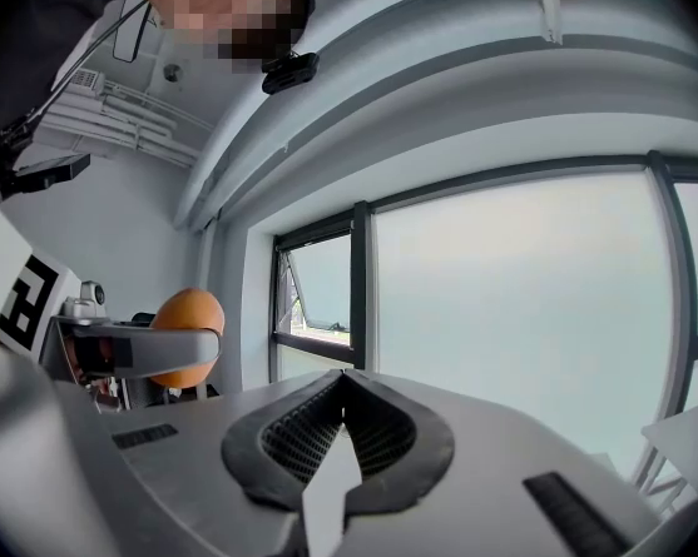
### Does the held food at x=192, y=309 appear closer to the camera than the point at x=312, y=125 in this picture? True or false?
True

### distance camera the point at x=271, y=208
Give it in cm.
115.5 centimetres

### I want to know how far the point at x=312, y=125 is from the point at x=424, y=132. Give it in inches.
21.6 inches

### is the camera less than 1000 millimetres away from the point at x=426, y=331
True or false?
True

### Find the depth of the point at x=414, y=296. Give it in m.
0.910 metres

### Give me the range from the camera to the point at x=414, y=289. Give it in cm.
91.3 centimetres

